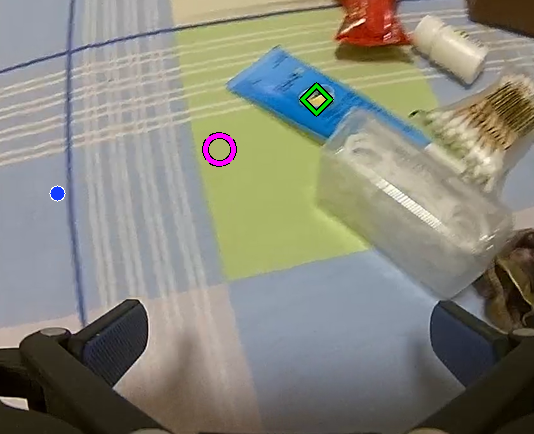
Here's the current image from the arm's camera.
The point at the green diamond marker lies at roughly 25.5 centimeters from the camera.
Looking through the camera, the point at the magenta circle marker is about 25.4 centimeters away.
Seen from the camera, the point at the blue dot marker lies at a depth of 24.5 centimeters.
